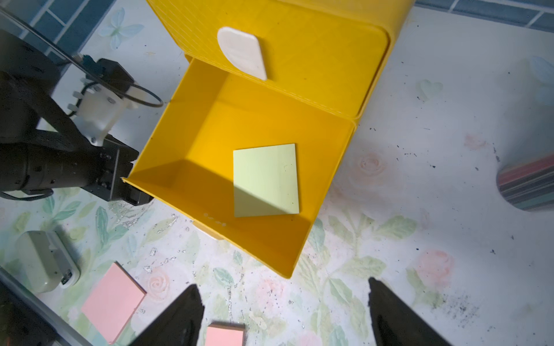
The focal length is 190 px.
Horizontal move in the image needed to bring the pink sticky note seen at (110, 305) to the pale green sticky note seen at (264, 167): right.
Along the image's vertical axis, the pink sticky note seen at (110, 305) is displaced from the pale green sticky note seen at (264, 167) in this direction: down.
